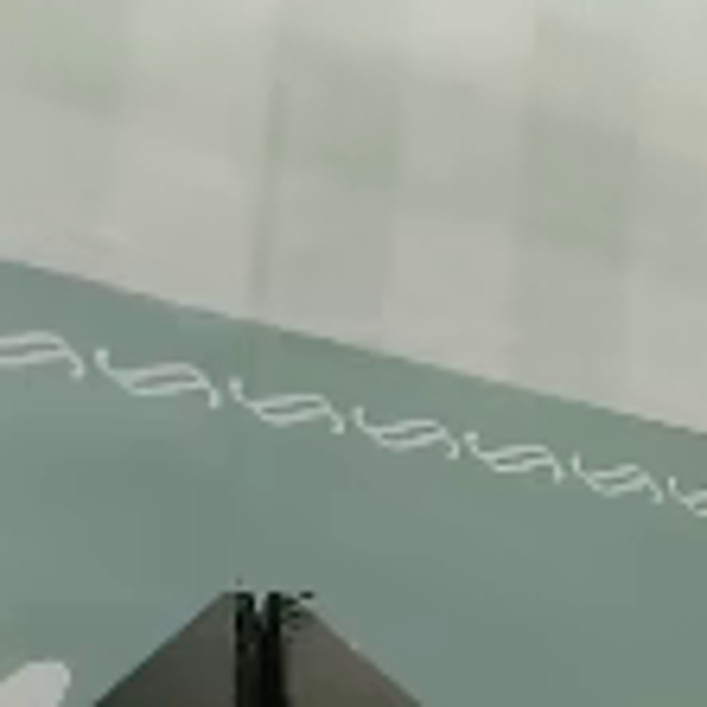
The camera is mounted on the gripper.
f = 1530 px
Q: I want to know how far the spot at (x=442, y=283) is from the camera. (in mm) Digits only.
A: 399
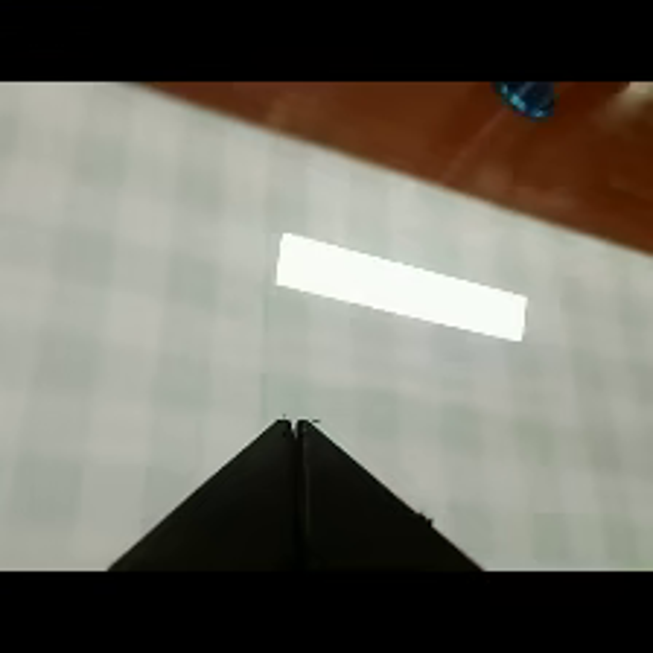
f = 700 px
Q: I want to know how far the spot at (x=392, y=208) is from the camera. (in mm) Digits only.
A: 618
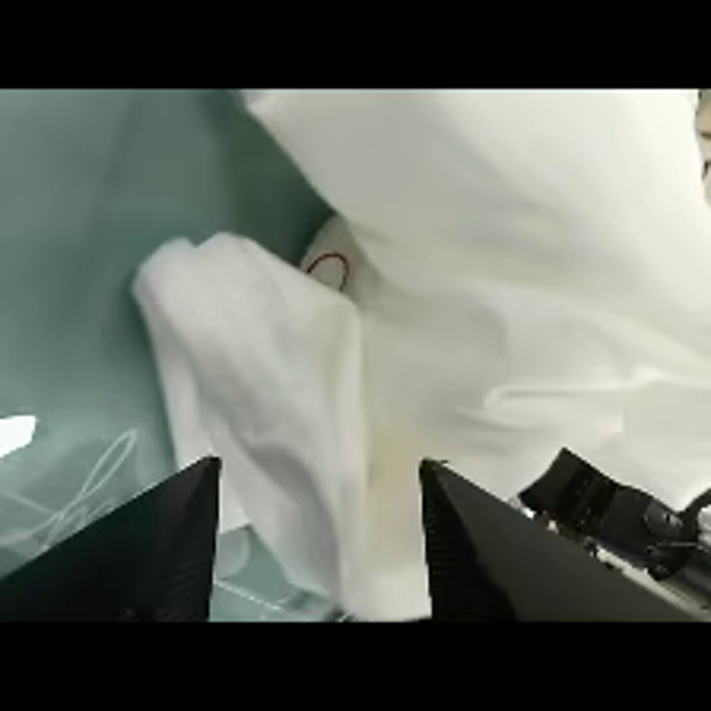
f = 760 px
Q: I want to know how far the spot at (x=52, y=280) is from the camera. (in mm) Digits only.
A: 167
